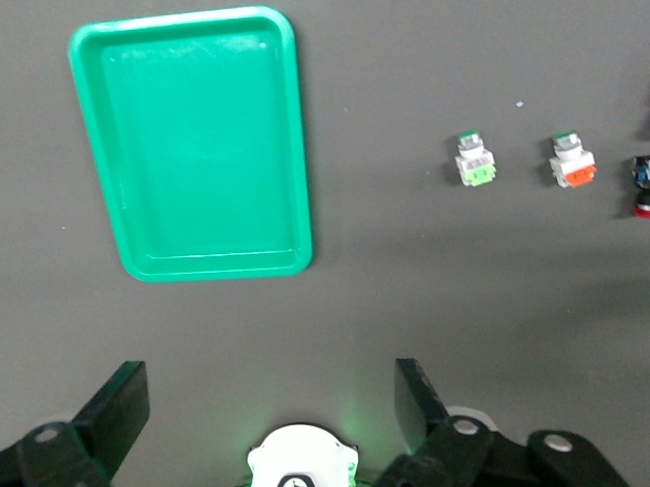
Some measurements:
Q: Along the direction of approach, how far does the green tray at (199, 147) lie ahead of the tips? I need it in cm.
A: Around 40.0 centimetres.
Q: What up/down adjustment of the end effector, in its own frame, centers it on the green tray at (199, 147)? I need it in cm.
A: Up by 13.0 centimetres.
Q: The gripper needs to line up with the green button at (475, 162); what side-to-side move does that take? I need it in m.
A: Right by 0.222 metres.
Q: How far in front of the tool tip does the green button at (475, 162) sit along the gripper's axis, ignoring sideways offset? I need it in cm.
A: Around 36.0 centimetres.
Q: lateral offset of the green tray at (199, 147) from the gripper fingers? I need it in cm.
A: Left by 11.9 centimetres.
